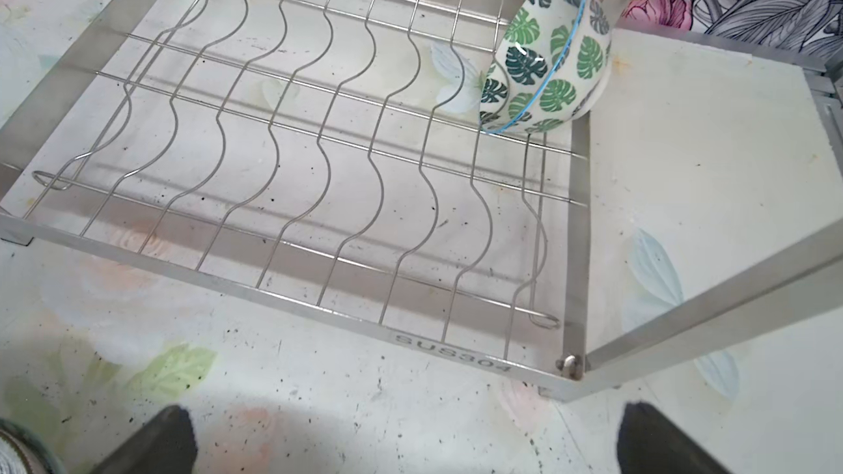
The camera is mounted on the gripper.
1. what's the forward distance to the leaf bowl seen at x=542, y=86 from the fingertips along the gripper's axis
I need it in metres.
0.198
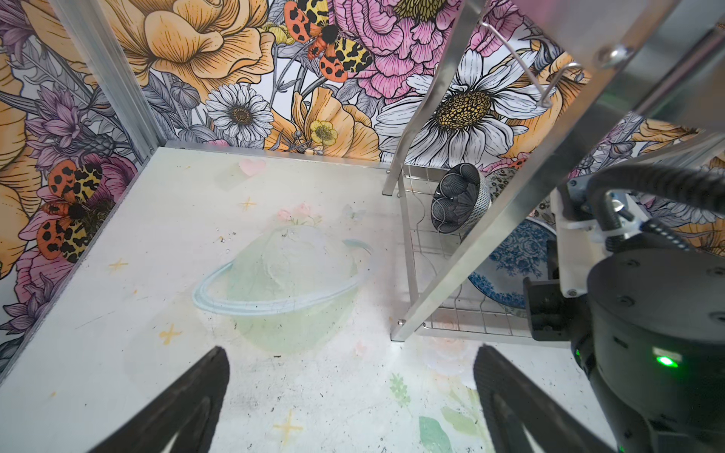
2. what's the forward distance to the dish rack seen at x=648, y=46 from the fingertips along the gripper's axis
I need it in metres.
0.045
